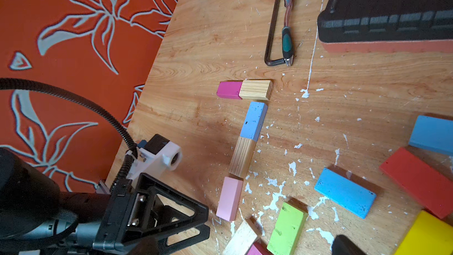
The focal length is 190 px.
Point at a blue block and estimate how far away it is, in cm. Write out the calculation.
Location: (257, 109)
Opposite edges: (248, 138), (259, 102)
Apparent size = sqrt((259 - 248)^2 + (138 - 102)^2) = 38 px
Physical size: about 6.0 cm
Depth = focal length * physical size / apparent size = 190 * 6.0 / 38 = 30.0 cm
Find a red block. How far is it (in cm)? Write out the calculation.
Location: (434, 190)
Opposite edges: (413, 197), (434, 169)
Apparent size = sqrt((434 - 413)^2 + (197 - 169)^2) = 35 px
Physical size: about 3.1 cm
Depth = focal length * physical size / apparent size = 190 * 3.1 / 35 = 16.8 cm
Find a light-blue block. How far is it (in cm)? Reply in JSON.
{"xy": [448, 131], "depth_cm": 17.6}
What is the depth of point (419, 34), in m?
0.19
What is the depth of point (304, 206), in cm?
24.4
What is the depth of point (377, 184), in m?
0.21
